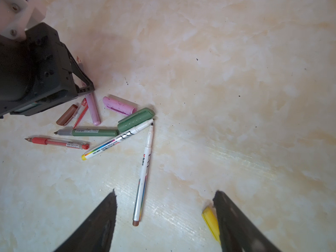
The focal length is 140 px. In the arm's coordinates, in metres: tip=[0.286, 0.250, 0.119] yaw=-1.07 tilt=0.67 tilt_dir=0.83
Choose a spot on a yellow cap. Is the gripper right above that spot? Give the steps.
Yellow cap: at (210, 219)
Where the gripper would land: (183, 170)
Gap right in the picture ≈ 0.032 m
Gap up in the picture ≈ -0.052 m
Picture right, in the arm's axes = (cos(yaw), sin(yaw)) = (cos(-1.07), sin(-1.07)) = (0.480, -0.877)
Picture up, in the arm's axes = (-sin(yaw), cos(yaw)) = (0.877, 0.480)
Move = gap right · picture right + gap up · picture up = 0.032 · (0.480, -0.877) + (-0.052) · (0.877, 0.480) = (-0.030, -0.053) m
New position = tip + move = (0.286, 0.250) + (-0.030, -0.053) = (0.256, 0.197) m
Length of the move = √((-0.030)² + (-0.053)²) = 0.061 m
Lined up (within 0.02 m)? 0.061 ≥ 0.02, so no
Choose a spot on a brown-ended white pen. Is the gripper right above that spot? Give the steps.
Brown-ended white pen: at (144, 173)
Where the gripper would land: (183, 170)
Gap right in the picture ≈ -0.054 m
Gap up in the picture ≈ -0.005 m
Picture right, in the arm's axes = (cos(yaw), sin(yaw)) = (cos(-1.07), sin(-1.07)) = (0.480, -0.877)
Picture up, in the arm's axes = (-sin(yaw), cos(yaw)) = (0.877, 0.480)
Move = gap right · picture right + gap up · picture up = -0.054 · (0.480, -0.877) + (-0.005) · (0.877, 0.480) = (-0.030, 0.045) m
New position = tip + move = (0.286, 0.250) + (-0.030, 0.045) = (0.256, 0.295) m
Length of the move = √((-0.030)² + 0.045²) = 0.054 m
Lined up (within 0.02 m)? 0.054 ≥ 0.02, so no
